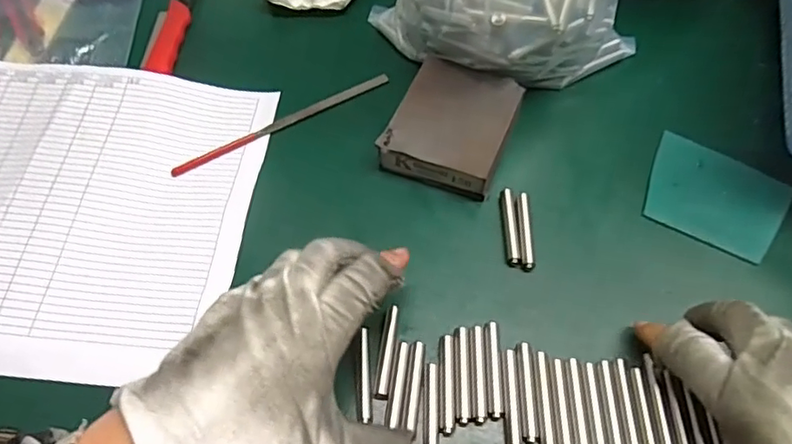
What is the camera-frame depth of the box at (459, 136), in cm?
36.6
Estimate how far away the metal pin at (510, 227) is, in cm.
33.7
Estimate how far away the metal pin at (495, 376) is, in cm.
29.0
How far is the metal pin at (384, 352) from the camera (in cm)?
29.7
